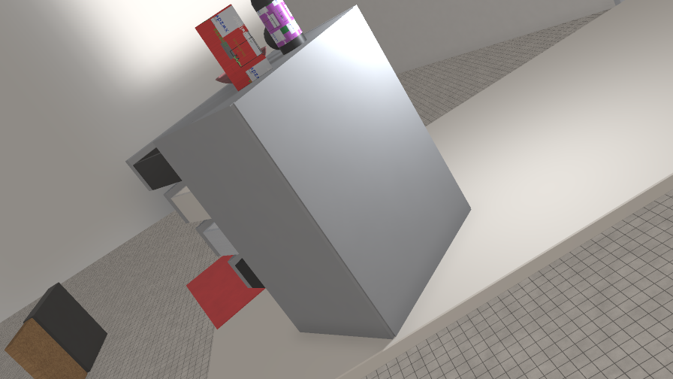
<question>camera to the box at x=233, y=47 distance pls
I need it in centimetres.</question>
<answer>About 83.6 cm.</answer>
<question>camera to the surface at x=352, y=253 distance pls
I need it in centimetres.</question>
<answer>About 87.4 cm.</answer>
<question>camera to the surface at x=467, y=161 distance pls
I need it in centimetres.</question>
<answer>About 132.0 cm.</answer>
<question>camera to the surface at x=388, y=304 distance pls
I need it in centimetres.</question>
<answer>About 91.4 cm.</answer>
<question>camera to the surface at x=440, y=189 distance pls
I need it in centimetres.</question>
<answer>About 106.0 cm.</answer>
